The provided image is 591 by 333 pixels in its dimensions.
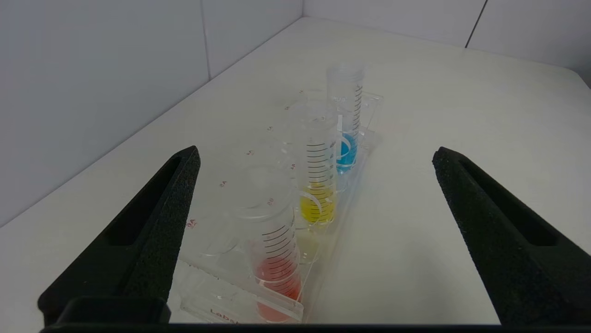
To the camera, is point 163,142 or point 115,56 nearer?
point 115,56

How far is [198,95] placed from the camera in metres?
0.426

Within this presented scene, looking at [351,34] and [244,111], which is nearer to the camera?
[244,111]

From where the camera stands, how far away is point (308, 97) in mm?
446

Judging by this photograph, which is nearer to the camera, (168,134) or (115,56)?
(115,56)

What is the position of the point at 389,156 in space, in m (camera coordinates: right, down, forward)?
(0.115, -0.010, 0.355)

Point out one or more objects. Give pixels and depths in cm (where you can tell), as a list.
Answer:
- red tube (275, 259)
- blue tube (346, 139): 26.7 cm

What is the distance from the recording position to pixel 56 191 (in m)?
0.281

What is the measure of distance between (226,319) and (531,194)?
33.6cm

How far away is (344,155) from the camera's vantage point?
0.910 ft

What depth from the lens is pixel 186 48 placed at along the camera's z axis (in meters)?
0.395

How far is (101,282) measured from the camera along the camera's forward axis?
6.3 cm

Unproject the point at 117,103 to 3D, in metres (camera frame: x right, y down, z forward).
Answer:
(-0.189, -0.065, 0.320)

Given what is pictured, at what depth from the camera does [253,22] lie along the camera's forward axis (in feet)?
1.743

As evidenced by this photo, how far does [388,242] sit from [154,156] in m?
0.257

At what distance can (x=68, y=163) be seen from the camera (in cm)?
28.8

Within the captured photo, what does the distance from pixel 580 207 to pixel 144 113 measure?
0.497 metres

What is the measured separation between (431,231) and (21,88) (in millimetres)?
367
